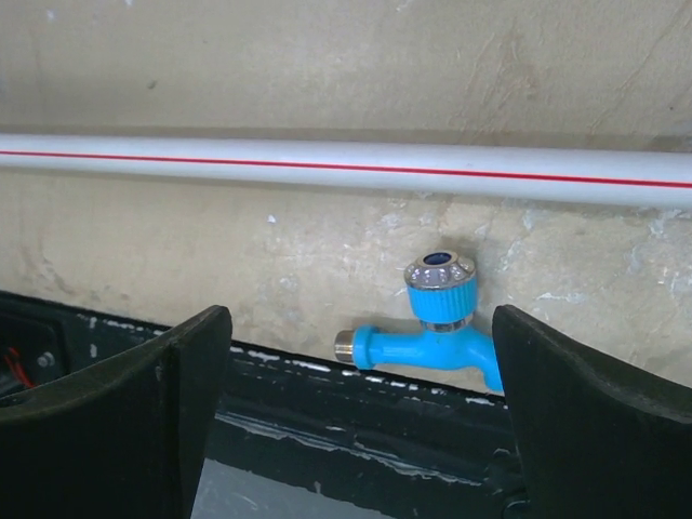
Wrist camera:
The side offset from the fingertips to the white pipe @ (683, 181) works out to 6 inches right.
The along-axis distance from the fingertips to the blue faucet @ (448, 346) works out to 2 inches.
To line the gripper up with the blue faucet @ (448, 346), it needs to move 2 inches right.
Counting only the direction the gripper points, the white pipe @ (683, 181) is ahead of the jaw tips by 3 inches.
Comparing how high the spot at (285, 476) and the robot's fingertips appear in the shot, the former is lower.
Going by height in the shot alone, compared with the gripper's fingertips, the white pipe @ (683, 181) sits higher.
